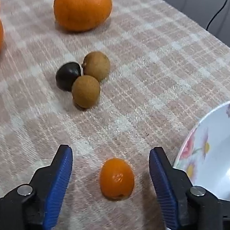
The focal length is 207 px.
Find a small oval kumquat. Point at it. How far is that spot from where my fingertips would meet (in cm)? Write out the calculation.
Where the fingertips would meet: pixel (110, 156), depth ~ 12.9 cm
Small oval kumquat: pixel (117, 178), depth ~ 12.7 cm
Ahead = object depth - fingertip depth = 12.7 - 12.9 = -0.2 cm
Right of the fingertips ~ 0.5 cm
Down from the fingertips ~ 1.5 cm
Straight-line distance = sqrt(ahead**2 + right**2 + down**2) = sqrt((-0.2)**2 + 0.5**2 + 1.5**2) = 1.6 cm
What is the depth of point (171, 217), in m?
0.07
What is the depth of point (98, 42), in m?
0.23
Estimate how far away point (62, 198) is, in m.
0.09
